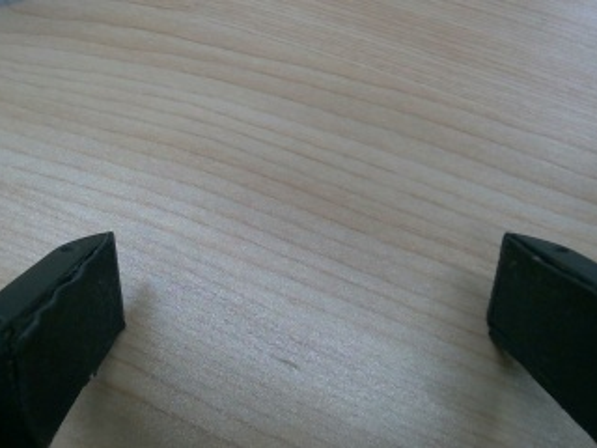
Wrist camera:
Need depth of the spot at (396, 364) from the camera. [millimetres] A rough figure will do. Answer: Roughly 94mm
Need to know the nearer one: the spot at (592, 185) or the spot at (327, 417). Answer: The spot at (327, 417)
Which sits further from the lens, the spot at (560, 394) or the spot at (30, 112)? Answer: The spot at (30, 112)
please estimate depth for the spot at (480, 137)
[millimetres] A rough figure will do. Answer: Roughly 126mm
